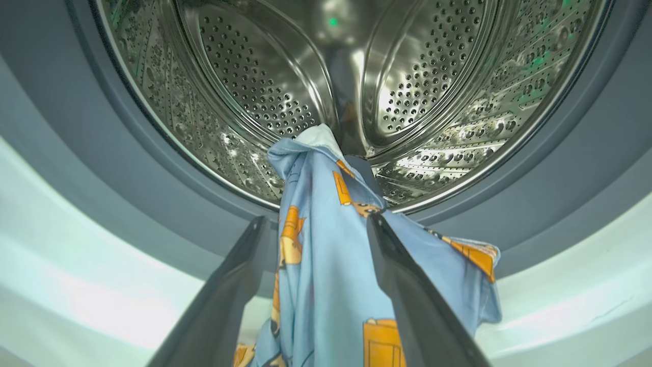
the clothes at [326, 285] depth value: 0.139 metres
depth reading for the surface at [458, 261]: 0.137 metres
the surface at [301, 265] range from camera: 0.157 metres
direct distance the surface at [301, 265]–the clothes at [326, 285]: 0.025 metres
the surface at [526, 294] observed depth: 0.173 metres
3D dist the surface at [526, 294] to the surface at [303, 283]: 0.162 metres
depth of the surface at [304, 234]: 0.165 metres
